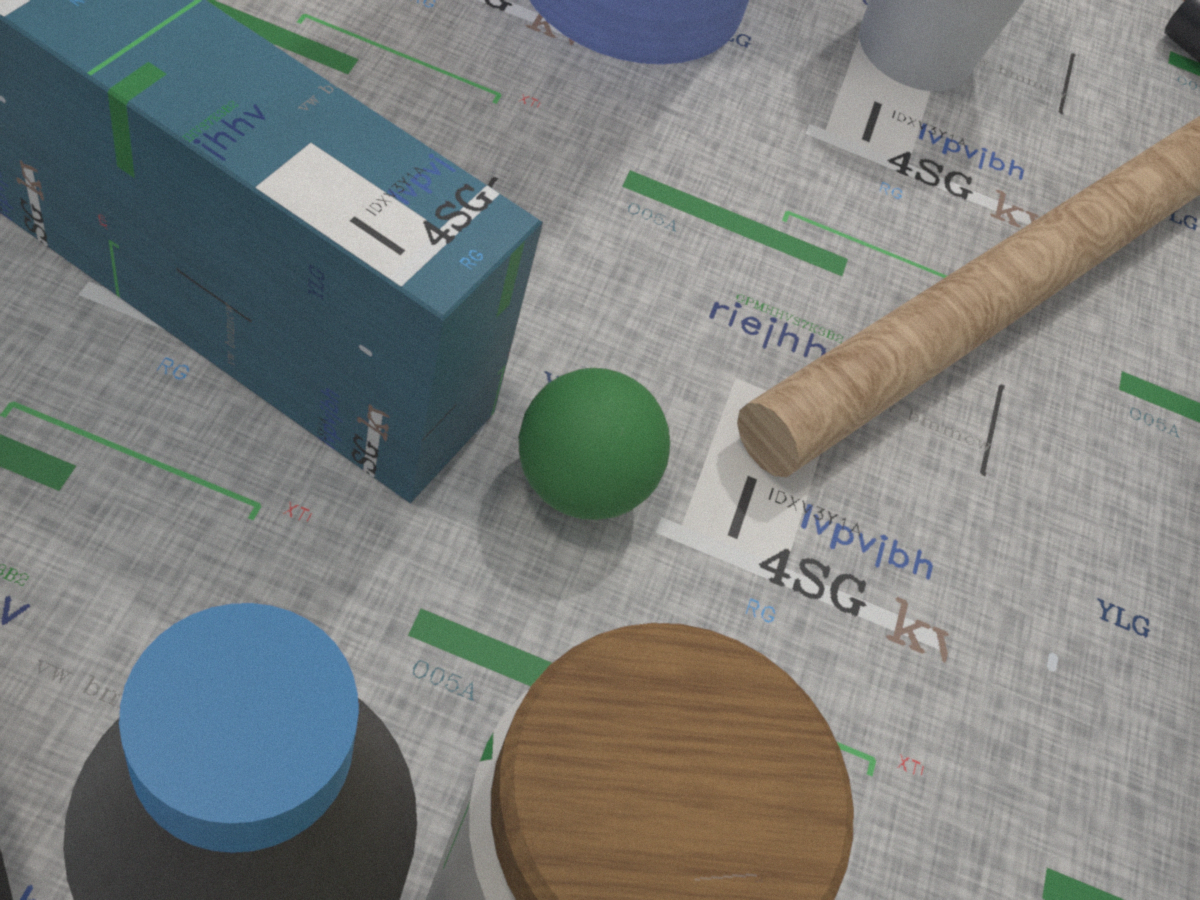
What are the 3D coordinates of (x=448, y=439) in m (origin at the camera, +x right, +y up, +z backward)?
(-0.042, 0.003, -0.377)

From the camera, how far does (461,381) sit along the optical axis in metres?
0.355

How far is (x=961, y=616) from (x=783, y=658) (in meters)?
0.059

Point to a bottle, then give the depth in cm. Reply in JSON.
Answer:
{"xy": [242, 773], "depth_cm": 17.4}

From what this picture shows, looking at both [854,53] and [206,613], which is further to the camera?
[854,53]

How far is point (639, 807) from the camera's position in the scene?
0.706 feet

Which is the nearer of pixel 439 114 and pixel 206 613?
pixel 206 613

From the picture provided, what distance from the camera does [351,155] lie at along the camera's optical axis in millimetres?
332

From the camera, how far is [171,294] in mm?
379

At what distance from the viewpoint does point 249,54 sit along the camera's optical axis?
0.342 meters

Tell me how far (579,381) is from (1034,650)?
0.156 m

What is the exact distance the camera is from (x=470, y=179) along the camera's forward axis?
0.335m

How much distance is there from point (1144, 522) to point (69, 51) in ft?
1.110

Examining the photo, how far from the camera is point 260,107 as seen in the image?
1.095 ft

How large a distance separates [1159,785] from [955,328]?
5.76 inches

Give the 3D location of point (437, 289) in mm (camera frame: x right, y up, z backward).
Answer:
(-37, 37, -316)

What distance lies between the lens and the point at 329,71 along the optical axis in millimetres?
464

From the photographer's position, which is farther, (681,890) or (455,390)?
(455,390)
